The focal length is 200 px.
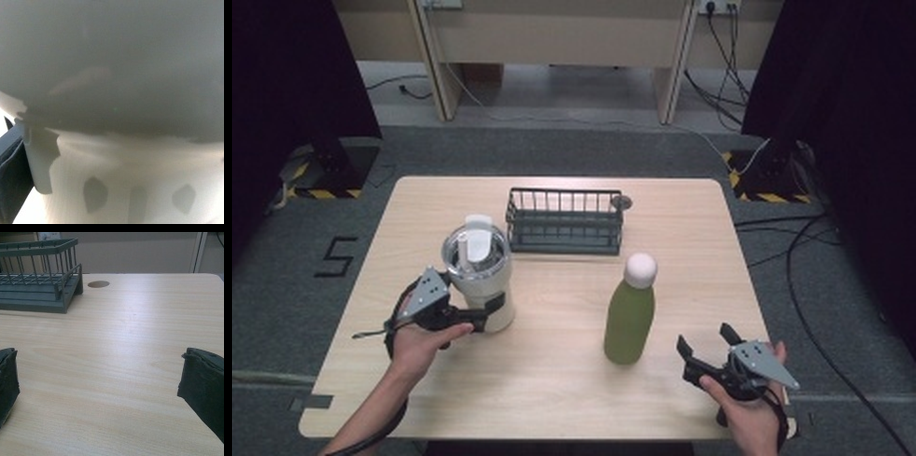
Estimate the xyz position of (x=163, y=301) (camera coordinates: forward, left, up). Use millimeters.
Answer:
(370, -88, 74)

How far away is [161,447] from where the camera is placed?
15.3cm

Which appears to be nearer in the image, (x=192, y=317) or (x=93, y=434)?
(x=93, y=434)

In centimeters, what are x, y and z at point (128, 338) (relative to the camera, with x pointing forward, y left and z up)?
(27.2, -2.0, 0.7)

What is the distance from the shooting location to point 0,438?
14.9cm

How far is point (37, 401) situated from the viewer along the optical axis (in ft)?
0.60

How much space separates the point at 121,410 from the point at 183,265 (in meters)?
1.57

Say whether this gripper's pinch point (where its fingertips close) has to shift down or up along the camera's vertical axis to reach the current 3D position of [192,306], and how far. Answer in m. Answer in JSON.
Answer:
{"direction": "up", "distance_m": 0.068}

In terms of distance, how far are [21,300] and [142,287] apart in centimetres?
24.3

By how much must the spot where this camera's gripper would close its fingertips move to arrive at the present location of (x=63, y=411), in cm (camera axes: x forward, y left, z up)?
(6.2, 3.3, -5.3)

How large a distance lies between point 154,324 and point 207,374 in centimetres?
22.2

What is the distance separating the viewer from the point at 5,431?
0.15m

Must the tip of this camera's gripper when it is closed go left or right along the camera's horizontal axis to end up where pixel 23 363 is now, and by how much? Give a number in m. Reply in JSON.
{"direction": "left", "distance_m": 0.095}

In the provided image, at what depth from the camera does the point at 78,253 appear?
5.205 ft

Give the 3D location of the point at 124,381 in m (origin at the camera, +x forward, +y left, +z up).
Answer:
(0.207, -0.012, -0.038)

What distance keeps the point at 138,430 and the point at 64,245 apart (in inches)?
10.87

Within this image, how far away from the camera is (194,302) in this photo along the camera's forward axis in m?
0.36

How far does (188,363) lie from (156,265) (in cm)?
159.8

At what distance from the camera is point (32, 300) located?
34.8 centimetres

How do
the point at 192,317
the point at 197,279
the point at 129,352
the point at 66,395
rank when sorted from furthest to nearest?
the point at 197,279
the point at 192,317
the point at 129,352
the point at 66,395

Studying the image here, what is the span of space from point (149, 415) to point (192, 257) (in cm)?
155.7

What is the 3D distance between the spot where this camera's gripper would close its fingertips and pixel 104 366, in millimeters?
114

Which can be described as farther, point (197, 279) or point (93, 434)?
point (197, 279)

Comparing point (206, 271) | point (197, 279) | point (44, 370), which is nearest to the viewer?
point (44, 370)

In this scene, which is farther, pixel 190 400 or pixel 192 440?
pixel 192 440

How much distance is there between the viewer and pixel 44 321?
1.040 feet

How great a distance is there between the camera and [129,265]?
62.38 inches
